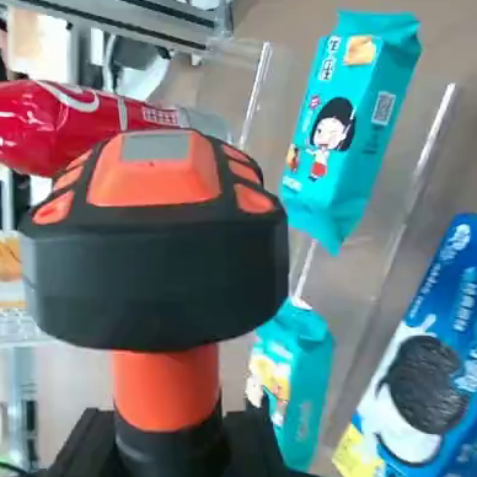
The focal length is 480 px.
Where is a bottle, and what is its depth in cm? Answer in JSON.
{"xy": [33, 126], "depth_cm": 24.1}
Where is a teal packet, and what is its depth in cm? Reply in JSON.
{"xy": [364, 64], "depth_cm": 23.3}
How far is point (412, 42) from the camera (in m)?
0.228
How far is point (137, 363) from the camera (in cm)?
10.4
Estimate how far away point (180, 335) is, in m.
0.086
